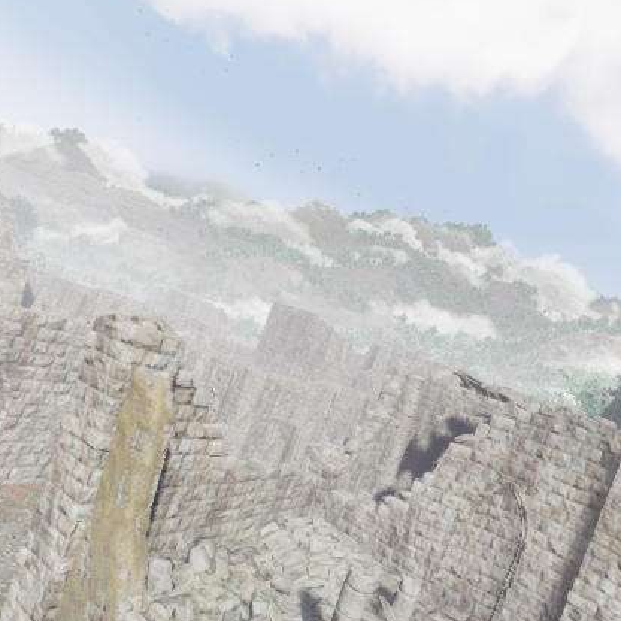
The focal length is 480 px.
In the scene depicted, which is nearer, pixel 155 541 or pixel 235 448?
pixel 155 541

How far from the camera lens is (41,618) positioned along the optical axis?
935cm

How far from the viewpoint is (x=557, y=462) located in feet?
44.8

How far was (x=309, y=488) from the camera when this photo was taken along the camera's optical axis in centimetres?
1696

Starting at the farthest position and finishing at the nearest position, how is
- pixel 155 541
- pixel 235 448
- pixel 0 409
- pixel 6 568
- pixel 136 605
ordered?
pixel 235 448
pixel 0 409
pixel 6 568
pixel 155 541
pixel 136 605

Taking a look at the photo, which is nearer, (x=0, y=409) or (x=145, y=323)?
(x=145, y=323)

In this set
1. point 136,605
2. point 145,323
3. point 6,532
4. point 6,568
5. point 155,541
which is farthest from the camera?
point 6,532

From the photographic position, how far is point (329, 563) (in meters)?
13.7

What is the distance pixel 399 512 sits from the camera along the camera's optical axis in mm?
15737

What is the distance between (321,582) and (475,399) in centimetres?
1525

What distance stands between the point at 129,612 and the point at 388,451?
1419cm

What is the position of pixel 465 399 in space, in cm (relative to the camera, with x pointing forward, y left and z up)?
(2531, -854, -498)

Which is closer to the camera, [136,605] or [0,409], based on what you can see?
[136,605]

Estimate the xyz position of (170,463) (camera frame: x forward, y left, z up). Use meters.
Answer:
(11.50, 3.29, -3.72)

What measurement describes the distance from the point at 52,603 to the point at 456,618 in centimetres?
1068

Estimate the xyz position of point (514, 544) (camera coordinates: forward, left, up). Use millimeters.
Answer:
(13819, -6313, -7262)

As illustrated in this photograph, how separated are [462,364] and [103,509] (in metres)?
44.8

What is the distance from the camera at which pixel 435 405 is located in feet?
82.3

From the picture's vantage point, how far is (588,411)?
32.4 metres

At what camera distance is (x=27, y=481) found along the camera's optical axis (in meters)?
18.5

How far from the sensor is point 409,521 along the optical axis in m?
15.5

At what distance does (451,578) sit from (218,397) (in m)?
17.2

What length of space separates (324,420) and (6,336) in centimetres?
2069
